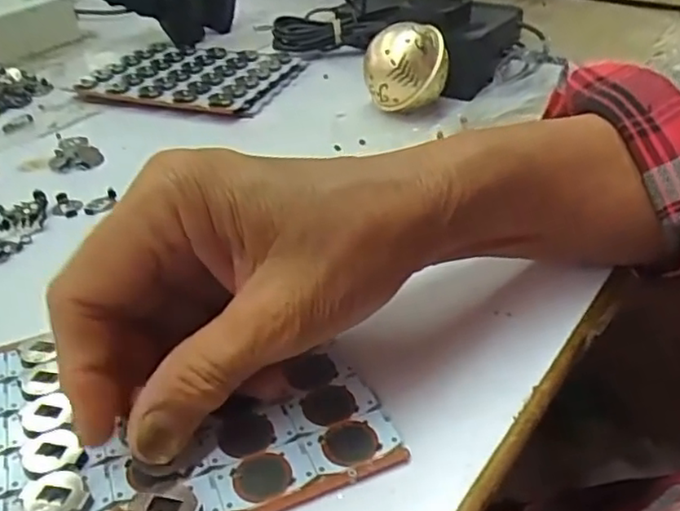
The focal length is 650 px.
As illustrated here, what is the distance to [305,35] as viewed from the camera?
0.535 meters

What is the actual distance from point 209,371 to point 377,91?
278 mm

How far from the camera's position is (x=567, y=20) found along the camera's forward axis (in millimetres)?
598

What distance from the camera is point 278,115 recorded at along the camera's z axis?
453 millimetres

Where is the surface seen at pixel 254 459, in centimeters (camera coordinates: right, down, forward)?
(-2.8, 6.6, 21.0)

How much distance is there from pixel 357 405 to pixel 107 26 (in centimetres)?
55.7

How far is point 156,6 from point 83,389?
44.7 cm

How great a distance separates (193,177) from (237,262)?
0.029 m

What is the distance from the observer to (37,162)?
400mm

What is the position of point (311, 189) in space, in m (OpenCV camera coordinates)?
(-0.008, -0.020, 0.196)

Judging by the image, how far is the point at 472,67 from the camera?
1.514 feet

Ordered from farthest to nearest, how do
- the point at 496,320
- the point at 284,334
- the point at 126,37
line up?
the point at 126,37 > the point at 496,320 > the point at 284,334

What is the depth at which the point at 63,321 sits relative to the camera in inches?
7.52

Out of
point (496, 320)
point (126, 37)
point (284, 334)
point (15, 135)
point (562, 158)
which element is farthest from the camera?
point (126, 37)

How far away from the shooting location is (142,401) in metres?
0.196

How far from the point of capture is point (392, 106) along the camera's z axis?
16.89 inches

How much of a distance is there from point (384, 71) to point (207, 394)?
0.281 m

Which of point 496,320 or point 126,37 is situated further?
point 126,37

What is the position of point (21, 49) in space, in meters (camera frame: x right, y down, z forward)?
(-0.285, -0.184, 0.579)

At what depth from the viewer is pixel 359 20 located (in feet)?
1.713

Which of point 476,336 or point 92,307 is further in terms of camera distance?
point 476,336

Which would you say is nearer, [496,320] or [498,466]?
[498,466]

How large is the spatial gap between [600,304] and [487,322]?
50 mm
